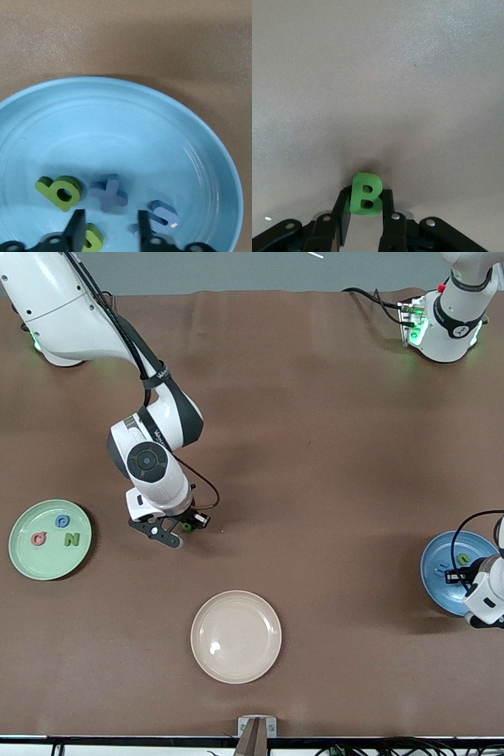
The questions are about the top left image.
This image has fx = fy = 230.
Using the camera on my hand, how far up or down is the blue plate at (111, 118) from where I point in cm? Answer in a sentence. On the wrist cam picture, the blue plate at (111, 118) is away from where the fingers aim, vertically, by 8.0 cm up.
